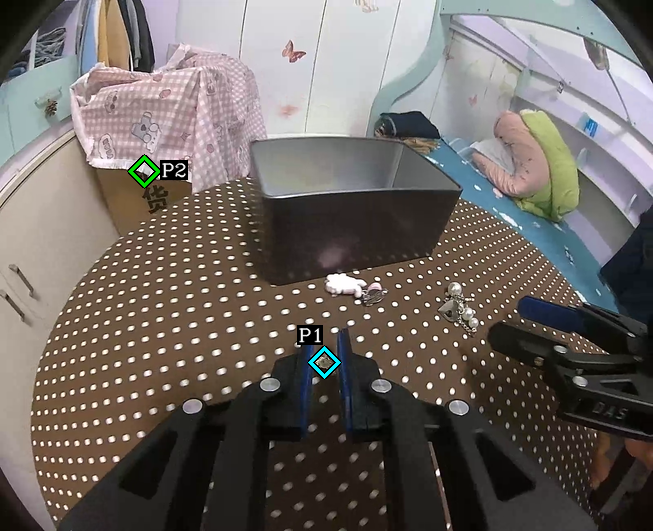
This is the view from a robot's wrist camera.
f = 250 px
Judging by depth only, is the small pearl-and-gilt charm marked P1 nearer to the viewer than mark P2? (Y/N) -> Y
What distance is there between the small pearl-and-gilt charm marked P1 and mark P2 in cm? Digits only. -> 72.1
